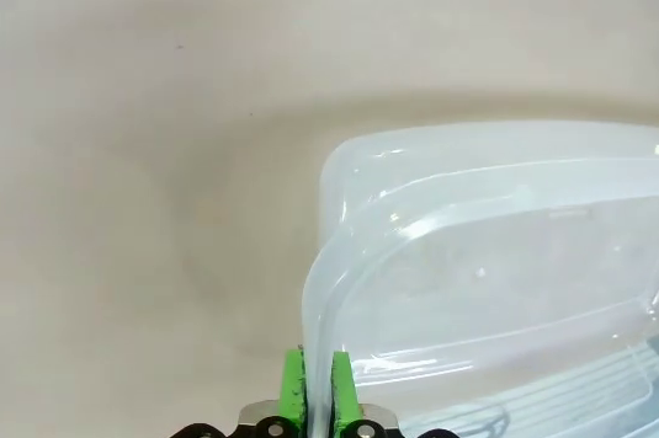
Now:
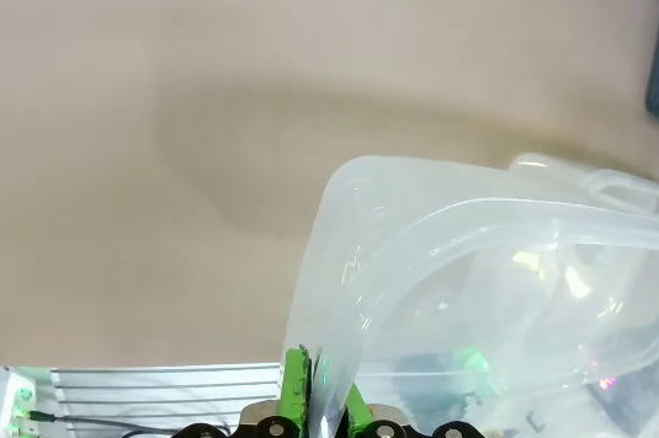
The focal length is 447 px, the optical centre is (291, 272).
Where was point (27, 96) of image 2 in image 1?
[468, 93]
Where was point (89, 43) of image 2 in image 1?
[536, 26]
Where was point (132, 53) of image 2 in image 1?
[577, 40]
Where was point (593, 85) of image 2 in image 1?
out of view
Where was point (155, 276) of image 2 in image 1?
[570, 285]
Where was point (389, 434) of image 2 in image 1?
on the gripper
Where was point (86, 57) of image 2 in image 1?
[535, 43]
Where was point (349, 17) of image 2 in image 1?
out of view
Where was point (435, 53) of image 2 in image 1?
out of view
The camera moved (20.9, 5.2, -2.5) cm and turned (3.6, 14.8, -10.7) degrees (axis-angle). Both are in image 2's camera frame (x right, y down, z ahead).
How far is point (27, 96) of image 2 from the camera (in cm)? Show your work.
Same point in image 1: (468, 93)
Lens distortion: too large to triangulate
Depth ≈ 23.0 cm
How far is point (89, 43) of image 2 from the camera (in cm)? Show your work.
Same point in image 1: (536, 26)
Lens distortion: too large to triangulate
Depth ≈ 22.5 cm
